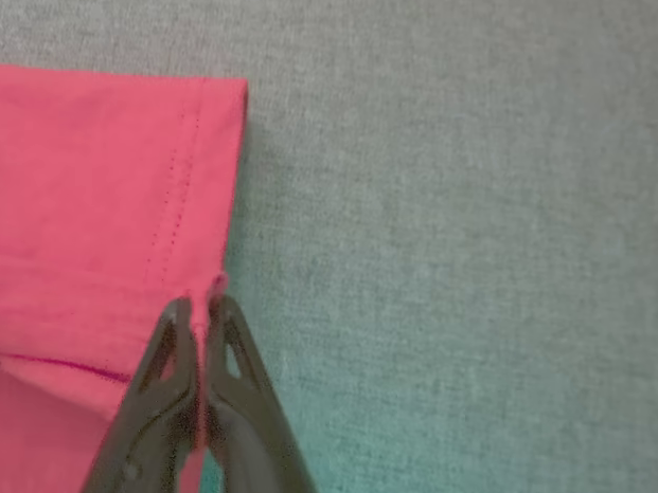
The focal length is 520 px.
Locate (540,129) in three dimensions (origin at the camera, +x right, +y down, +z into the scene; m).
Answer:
(0.060, -0.034, 0.175)

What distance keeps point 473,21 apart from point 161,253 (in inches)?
5.05

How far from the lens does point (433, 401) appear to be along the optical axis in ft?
0.46

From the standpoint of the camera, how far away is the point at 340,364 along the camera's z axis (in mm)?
137

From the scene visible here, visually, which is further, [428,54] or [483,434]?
[428,54]

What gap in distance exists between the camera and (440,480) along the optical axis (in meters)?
0.13

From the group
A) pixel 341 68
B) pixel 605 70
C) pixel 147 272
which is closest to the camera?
pixel 147 272

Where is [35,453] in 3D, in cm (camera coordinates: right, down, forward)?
(-6.9, 5.0, 11.0)

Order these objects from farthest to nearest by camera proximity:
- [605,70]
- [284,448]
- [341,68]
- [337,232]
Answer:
[605,70], [341,68], [337,232], [284,448]

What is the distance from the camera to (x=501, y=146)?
17.0 cm

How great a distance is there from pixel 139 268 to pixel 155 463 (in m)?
0.07

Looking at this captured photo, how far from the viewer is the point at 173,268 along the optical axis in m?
0.12

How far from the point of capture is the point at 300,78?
0.16 meters

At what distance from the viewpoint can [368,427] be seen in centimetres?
13.3

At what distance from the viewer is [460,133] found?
0.553 feet

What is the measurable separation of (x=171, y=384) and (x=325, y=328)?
67 millimetres

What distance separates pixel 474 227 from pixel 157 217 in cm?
8.7

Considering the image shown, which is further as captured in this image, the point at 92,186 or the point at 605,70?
the point at 605,70

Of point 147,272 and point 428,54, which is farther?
point 428,54

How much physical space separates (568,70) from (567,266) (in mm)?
66

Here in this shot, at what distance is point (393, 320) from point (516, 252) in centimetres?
4.0

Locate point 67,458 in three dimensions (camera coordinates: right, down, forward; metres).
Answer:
(-0.061, 0.051, 0.111)

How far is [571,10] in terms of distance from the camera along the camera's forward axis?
19.7 centimetres
